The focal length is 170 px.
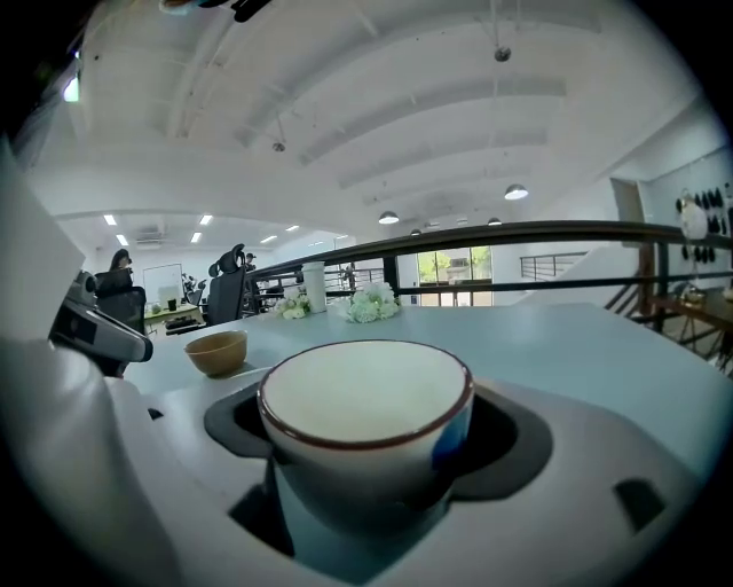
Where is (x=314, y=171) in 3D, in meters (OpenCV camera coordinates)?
(-1.356, -2.998, 3.781)

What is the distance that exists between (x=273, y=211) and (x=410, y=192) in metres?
3.767

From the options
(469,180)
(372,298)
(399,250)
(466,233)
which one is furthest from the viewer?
(469,180)

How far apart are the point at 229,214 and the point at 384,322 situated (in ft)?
11.933

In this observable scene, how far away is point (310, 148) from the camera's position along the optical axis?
2.940 m

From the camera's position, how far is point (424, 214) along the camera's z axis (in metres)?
5.710

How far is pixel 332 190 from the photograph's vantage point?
4.400 m

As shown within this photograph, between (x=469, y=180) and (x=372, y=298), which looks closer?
(x=372, y=298)

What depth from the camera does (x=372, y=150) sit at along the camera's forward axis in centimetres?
325.1

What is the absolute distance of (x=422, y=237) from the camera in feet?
2.159

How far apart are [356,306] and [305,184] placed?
4.447 m

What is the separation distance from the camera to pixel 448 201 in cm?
479.8

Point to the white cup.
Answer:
(363, 406)

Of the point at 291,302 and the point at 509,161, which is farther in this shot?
the point at 509,161

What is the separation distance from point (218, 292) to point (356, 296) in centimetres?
138.8

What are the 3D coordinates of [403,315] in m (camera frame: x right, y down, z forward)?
(0.098, 0.071, 0.468)

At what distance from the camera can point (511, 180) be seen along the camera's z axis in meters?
3.402

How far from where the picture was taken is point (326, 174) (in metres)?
4.043
